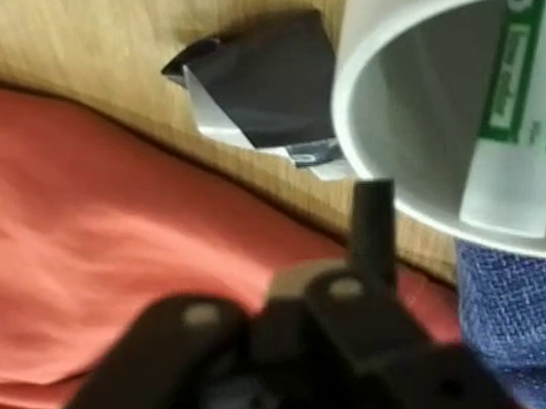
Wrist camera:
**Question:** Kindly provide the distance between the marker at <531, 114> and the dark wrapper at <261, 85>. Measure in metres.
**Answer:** around 0.126 m

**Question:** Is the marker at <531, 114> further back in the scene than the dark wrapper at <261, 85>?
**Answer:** no

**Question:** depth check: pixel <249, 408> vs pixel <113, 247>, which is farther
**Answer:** pixel <113, 247>

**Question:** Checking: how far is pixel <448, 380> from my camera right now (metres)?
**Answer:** around 0.096 m

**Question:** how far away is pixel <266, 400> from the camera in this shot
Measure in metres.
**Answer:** around 0.119 m

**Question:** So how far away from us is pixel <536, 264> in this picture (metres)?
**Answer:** around 0.322 m

